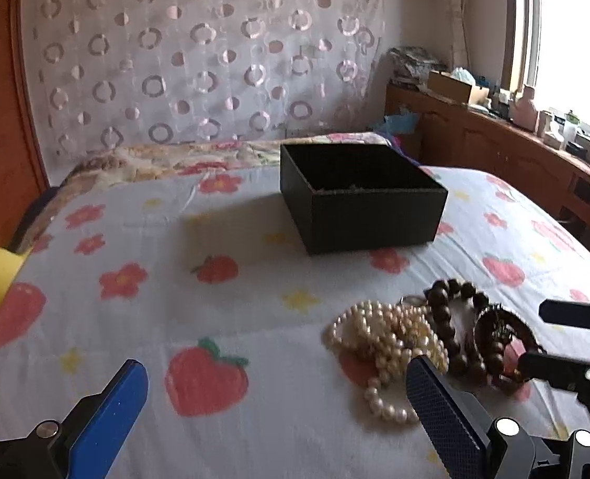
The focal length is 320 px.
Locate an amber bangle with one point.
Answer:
(506, 341)

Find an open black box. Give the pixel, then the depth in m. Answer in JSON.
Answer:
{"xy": [362, 197], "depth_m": 0.244}

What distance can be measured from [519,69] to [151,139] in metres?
2.418

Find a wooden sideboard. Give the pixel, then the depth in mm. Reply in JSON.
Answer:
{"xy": [513, 145], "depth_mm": 1224}

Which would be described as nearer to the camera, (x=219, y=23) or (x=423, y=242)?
(x=423, y=242)

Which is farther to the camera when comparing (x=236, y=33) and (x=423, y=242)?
(x=236, y=33)

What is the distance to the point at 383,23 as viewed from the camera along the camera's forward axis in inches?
72.10

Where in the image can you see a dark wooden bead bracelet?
(456, 328)

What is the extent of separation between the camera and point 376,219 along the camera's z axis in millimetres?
259

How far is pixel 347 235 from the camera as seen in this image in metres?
0.262

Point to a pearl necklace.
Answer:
(385, 338)

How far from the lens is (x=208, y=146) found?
1.342 m

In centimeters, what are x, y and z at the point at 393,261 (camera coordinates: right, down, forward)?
(8.4, 1.7, 26.6)

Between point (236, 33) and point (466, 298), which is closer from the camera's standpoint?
point (466, 298)

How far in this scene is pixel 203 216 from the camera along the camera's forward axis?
31.6 centimetres

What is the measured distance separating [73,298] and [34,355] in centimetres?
6.0

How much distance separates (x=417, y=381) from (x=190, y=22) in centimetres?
210.6

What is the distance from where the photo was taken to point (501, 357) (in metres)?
0.159

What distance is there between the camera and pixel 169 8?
145.4 cm

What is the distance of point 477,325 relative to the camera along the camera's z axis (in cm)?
18.3

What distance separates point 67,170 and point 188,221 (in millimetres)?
2094

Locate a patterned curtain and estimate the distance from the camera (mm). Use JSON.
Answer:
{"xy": [205, 45], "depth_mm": 1664}

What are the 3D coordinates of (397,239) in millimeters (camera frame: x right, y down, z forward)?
(92, -1, 278)
